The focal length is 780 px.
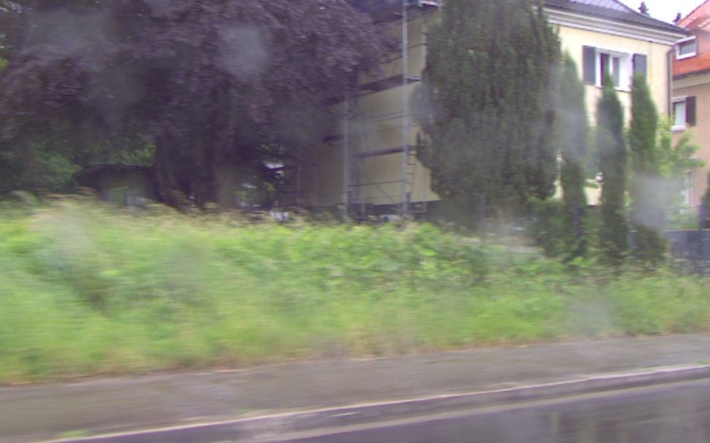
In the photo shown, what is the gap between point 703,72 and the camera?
119 feet

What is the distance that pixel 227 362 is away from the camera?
300 inches

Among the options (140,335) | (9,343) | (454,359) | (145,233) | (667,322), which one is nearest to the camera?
(9,343)

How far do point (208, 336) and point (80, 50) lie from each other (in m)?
14.5

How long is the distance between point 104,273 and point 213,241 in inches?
94.3

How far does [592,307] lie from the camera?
1128 cm

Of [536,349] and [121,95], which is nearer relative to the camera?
[536,349]

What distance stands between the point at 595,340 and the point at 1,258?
24.6 ft

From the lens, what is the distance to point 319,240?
1342 centimetres

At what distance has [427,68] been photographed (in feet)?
70.9

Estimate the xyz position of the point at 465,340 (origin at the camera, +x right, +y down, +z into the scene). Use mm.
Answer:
(1322, 1394, 9665)

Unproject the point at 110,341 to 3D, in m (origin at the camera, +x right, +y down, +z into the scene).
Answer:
(-2.35, 1.12, 7.25)

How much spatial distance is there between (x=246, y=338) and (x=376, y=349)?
156cm

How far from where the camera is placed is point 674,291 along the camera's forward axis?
40.3 ft

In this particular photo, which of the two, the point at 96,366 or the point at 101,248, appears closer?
the point at 96,366

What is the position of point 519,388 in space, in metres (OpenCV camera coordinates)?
(1.48, 1.47, 7.32)

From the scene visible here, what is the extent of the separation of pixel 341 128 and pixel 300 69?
5.33 m

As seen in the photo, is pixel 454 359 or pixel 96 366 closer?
pixel 96 366

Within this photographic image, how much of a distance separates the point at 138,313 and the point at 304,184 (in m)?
21.6

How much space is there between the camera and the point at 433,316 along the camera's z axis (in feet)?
31.6

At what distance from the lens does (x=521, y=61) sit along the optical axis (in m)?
20.4

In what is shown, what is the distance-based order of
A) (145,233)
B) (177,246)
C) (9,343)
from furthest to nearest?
1. (145,233)
2. (177,246)
3. (9,343)

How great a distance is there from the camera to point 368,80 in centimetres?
2484
